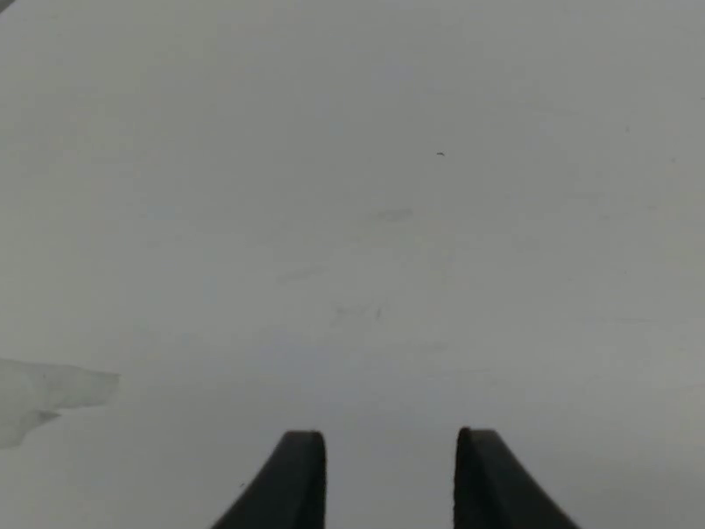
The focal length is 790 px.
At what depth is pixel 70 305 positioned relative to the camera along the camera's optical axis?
294 mm

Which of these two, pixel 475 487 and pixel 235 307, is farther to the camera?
pixel 235 307

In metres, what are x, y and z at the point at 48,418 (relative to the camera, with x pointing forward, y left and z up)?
(0.257, 0.098, -0.050)

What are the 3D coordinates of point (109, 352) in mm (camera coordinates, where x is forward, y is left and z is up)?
(277, 85, -31)

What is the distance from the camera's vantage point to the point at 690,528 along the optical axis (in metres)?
0.226

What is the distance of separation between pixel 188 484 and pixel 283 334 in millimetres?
66

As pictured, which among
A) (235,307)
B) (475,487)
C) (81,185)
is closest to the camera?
(475,487)

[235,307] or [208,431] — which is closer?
[208,431]

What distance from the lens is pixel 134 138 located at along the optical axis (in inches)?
14.70

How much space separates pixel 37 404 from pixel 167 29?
263 millimetres

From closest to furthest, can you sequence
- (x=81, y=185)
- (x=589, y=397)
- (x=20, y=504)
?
(x=20, y=504) → (x=589, y=397) → (x=81, y=185)

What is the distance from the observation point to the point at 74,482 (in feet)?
0.786

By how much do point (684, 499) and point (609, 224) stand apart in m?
0.126

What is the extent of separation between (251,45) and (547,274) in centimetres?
22.5

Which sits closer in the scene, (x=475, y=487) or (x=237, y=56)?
(x=475, y=487)

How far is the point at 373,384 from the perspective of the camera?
0.266 metres

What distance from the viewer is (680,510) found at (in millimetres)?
231

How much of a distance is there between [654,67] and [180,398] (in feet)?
1.002

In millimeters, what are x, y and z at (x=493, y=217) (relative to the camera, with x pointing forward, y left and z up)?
(330, -59, 20)

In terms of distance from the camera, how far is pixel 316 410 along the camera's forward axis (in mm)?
258

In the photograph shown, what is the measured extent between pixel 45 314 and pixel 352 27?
251mm

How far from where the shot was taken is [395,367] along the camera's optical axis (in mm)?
271

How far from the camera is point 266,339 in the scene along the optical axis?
0.281 metres
